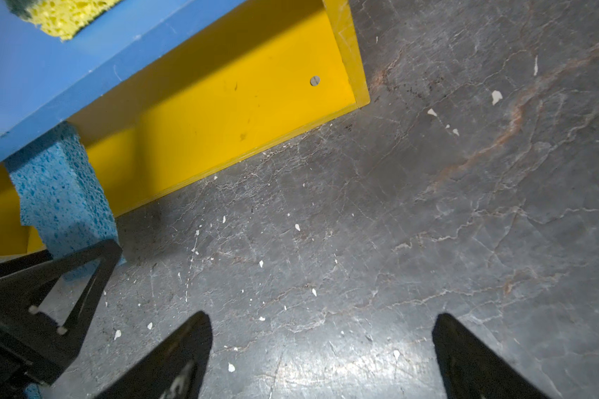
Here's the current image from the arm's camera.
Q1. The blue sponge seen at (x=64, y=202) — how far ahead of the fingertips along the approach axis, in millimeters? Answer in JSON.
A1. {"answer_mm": 101}

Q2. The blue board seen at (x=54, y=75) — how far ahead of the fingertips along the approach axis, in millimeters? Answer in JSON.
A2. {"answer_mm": 72}

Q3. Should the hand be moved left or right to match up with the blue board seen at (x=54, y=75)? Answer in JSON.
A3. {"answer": "left"}

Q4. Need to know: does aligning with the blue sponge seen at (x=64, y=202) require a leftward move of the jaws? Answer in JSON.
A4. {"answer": true}

